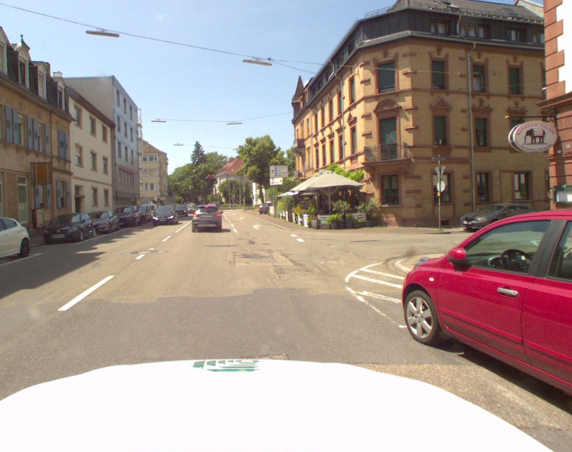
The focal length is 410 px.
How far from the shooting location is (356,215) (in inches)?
1038

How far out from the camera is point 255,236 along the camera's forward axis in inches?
785

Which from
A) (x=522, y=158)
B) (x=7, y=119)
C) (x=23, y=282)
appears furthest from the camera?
(x=522, y=158)

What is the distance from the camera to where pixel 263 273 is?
365 inches

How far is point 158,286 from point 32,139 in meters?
19.4

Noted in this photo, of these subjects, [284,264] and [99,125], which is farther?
[99,125]

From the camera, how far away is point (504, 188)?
28.7m

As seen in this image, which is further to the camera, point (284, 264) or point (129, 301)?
point (284, 264)

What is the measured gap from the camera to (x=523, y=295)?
3511 mm

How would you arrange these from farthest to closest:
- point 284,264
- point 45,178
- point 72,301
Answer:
1. point 45,178
2. point 284,264
3. point 72,301

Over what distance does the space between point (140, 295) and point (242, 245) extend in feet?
28.6

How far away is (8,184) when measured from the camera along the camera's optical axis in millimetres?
18824

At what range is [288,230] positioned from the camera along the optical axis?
25.6m

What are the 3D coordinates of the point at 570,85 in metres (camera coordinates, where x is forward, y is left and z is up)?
(11.75, -7.18, 3.60)

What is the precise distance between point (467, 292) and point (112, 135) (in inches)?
1622

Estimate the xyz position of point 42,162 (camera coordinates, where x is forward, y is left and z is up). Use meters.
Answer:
(22.89, 14.94, 3.78)

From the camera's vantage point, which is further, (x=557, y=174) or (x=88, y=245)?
(x=88, y=245)

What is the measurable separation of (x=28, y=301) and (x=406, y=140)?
2316 centimetres

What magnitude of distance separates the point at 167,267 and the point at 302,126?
39.1 metres

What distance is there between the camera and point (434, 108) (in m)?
25.9

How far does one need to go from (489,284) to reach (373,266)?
682 cm

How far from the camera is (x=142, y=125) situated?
54251 mm

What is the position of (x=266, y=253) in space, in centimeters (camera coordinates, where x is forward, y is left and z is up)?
(1327, 74, -87)
